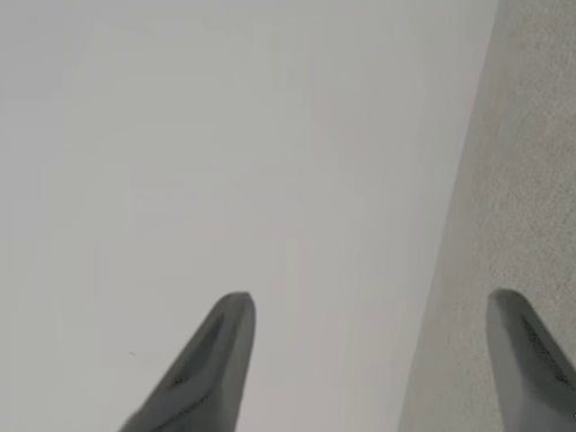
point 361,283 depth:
28.2 inches.
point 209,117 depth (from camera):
23.9 inches.
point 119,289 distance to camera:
28.2 inches.
